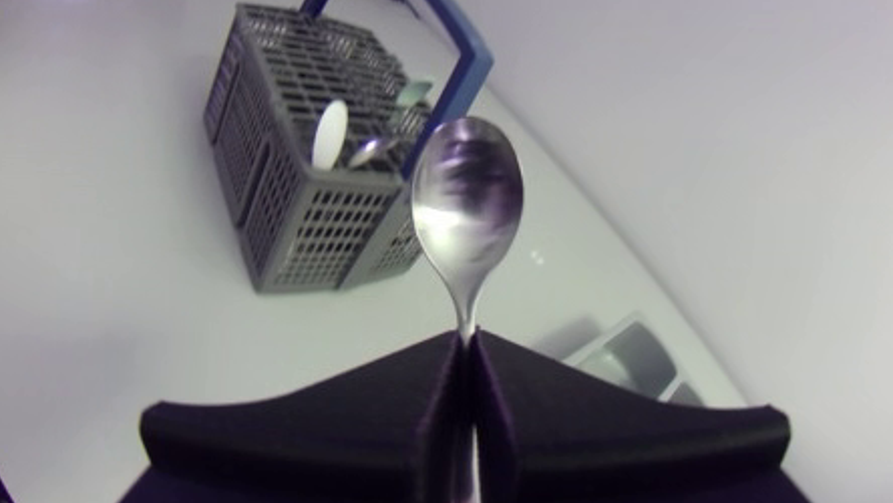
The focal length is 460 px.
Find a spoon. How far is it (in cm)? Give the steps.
Pixel: (465, 184)
Opposite edges: (417, 232), (515, 232)
Apparent size = 515 - 417 = 98 px
True size ~ 2.5 cm
Distance from the camera = focal length * true size / apparent size = 460 * 2.5 / 98 = 11.7 cm
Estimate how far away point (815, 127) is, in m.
0.533
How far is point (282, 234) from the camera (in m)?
0.263
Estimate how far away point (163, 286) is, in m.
0.250
